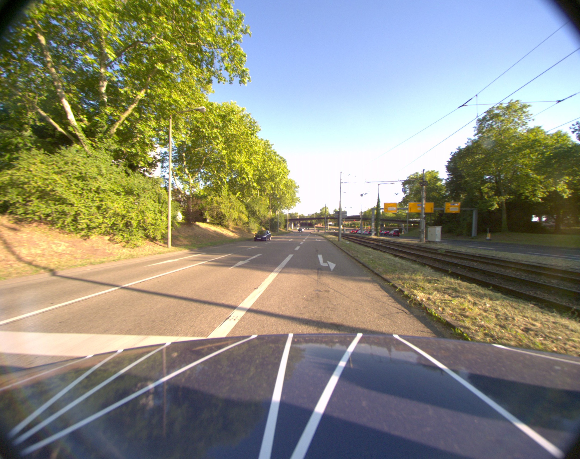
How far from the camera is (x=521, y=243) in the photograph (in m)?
27.6

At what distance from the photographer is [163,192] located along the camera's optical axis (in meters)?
16.1

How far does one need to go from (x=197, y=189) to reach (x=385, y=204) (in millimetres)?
33880

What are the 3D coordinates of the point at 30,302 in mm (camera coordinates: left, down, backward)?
(6234, 1679, -4866)

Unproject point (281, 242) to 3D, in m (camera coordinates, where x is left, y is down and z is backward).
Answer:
(1.20, 1.30, -25.08)

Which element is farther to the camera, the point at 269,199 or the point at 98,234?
the point at 269,199

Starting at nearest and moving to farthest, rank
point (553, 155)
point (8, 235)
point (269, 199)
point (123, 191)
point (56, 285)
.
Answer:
point (56, 285) < point (8, 235) < point (123, 191) < point (553, 155) < point (269, 199)

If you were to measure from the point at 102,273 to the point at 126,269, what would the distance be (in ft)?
2.84

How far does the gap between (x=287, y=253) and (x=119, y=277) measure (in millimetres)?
8931

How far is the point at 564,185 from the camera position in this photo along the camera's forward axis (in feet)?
97.1

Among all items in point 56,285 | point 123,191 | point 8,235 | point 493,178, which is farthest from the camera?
point 493,178

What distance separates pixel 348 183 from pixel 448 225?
3810cm

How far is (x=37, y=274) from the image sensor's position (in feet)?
23.1

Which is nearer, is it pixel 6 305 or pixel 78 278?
pixel 6 305

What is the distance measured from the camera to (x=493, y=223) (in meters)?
37.7

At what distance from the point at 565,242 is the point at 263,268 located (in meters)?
37.9

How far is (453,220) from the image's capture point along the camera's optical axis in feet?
158

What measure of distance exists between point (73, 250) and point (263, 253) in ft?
33.3

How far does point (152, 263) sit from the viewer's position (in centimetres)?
1029

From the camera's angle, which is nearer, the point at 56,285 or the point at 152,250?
the point at 56,285

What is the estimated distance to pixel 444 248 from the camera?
17.2 meters

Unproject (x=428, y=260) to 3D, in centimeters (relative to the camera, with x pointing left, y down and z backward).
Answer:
(-772, 162, -1144)

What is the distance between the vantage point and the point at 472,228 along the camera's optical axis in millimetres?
40369
